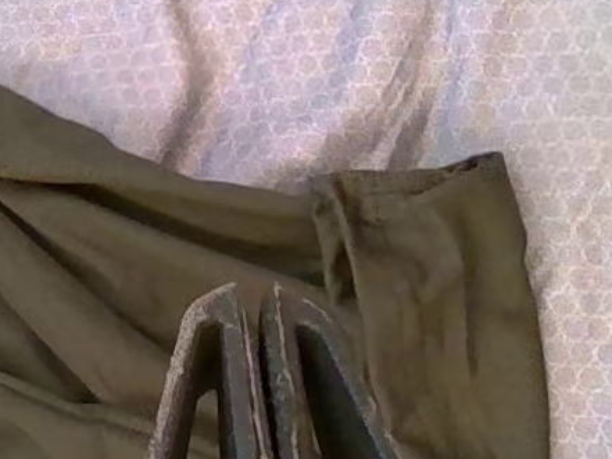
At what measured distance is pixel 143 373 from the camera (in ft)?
0.94

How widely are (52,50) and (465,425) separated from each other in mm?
201

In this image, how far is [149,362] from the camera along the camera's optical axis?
28.9 cm

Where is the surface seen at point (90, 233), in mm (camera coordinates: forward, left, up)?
(301, 75, -1)

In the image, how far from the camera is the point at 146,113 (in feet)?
1.06

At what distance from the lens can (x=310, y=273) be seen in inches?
11.67

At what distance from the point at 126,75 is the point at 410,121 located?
0.338 ft

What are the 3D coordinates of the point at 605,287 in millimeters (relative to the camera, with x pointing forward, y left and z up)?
(289, -90, -19)

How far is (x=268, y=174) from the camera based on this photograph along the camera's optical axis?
31.1 cm

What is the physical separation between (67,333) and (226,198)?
0.07 metres

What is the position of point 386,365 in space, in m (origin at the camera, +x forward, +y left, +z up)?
(0.276, -0.023, -0.042)

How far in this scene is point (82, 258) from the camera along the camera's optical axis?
30.2cm

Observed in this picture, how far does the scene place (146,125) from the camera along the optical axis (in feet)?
1.05

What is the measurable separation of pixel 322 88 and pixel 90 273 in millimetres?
102

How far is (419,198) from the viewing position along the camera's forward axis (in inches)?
11.04

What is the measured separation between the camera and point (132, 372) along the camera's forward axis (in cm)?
28.7

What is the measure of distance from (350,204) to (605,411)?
100 millimetres

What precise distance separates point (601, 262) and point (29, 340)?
189 mm
